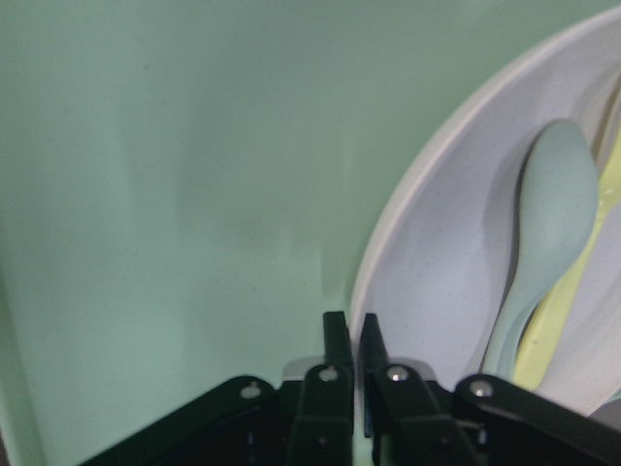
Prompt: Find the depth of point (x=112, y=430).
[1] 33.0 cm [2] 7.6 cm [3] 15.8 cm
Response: 3

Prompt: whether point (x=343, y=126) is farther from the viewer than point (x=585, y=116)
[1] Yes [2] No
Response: 2

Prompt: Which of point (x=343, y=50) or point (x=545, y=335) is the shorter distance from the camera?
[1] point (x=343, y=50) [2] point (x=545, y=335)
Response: 1

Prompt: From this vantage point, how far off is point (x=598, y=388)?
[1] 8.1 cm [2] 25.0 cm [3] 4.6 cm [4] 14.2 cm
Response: 2

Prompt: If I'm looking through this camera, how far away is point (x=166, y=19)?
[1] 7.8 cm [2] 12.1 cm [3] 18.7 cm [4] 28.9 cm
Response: 2

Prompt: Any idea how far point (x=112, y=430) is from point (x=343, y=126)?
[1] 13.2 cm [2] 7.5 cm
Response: 1

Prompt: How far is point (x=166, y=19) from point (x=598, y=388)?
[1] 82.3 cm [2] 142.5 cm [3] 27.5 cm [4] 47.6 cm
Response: 3

